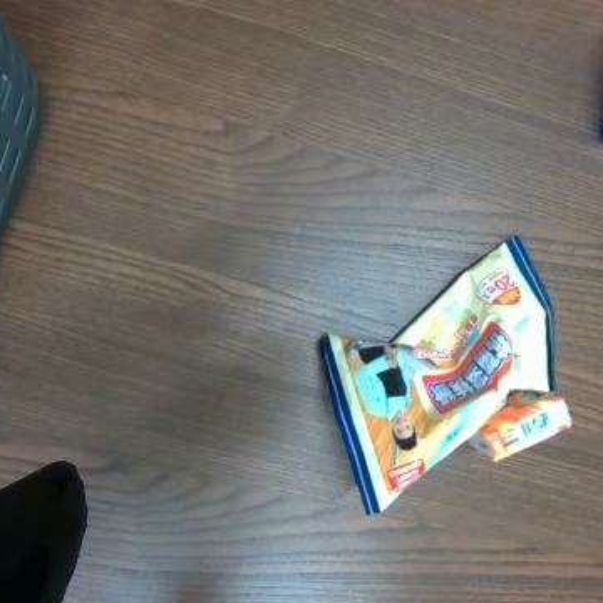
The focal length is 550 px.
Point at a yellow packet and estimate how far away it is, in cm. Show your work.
Position in the image: (421, 386)
Edge pixels: (342, 430), (552, 318)
Span in pixels = sqrt((552 - 342)^2 + (430 - 318)^2) = 238 px
True span ≈ 19.7 cm
Depth = focal length * true span / span in pixels = 550 * 19.7 / 238 = 45.5 cm
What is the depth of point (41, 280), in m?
0.419
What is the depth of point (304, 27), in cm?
46.1
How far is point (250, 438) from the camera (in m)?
0.441
